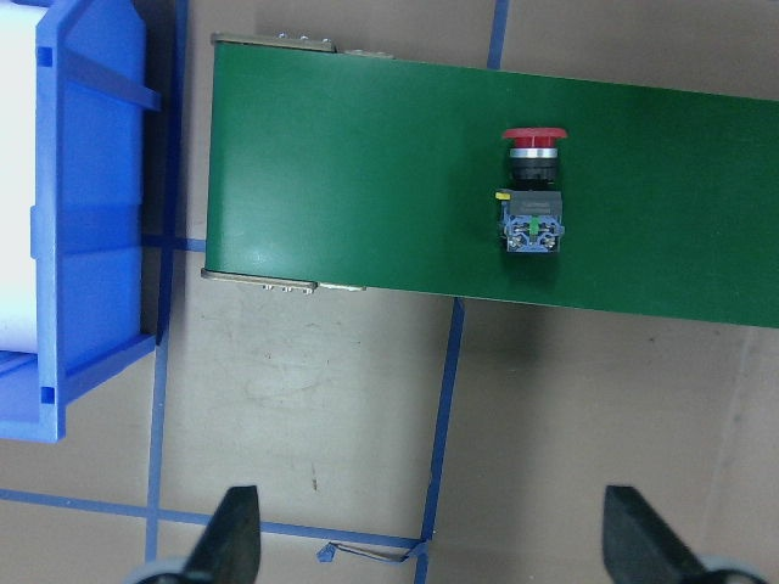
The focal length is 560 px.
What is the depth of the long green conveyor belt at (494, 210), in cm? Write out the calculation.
Actual span ≈ 14.8 cm
Endpoints: (486, 297), (508, 73)
Apparent span = sqrt((508 - 486)^2 + (297 - 73)^2) = 225 px
Depth = focal length * actual span / apparent span = 560 * 14.8 / 225 = 36.8 cm
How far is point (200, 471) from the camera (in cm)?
48.5
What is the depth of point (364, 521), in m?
0.491
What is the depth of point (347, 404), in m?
0.475
